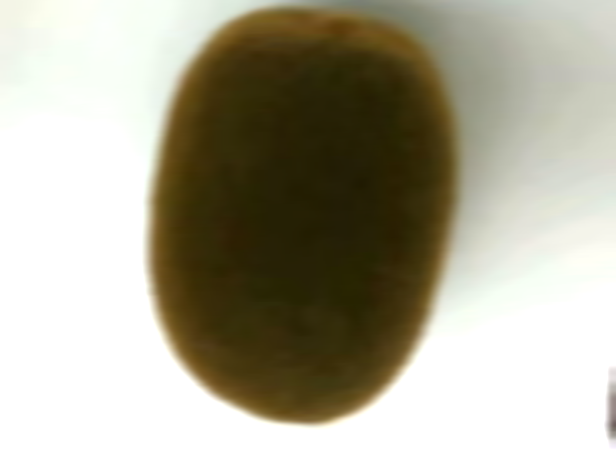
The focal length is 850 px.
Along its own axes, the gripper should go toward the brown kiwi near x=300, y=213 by zero centimetres right and one centimetre up.
